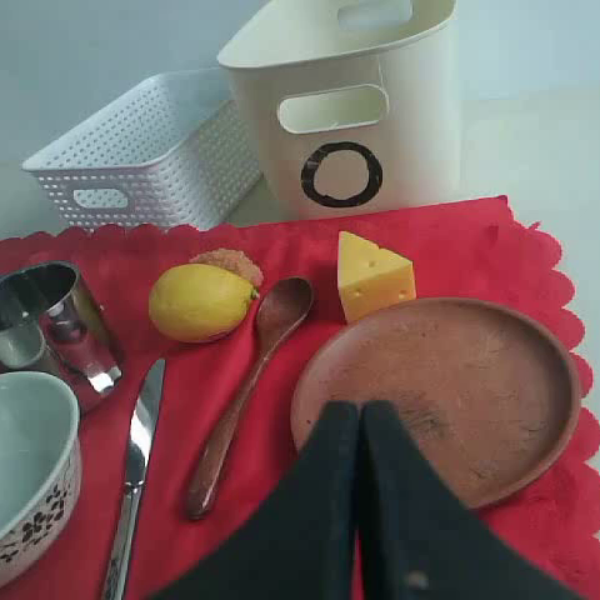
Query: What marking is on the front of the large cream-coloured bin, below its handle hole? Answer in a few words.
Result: A black ring
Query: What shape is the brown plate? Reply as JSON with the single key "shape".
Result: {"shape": "round"}
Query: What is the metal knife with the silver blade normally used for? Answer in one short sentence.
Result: It is used for cutting or spreading food.
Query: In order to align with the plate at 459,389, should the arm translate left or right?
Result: Right.
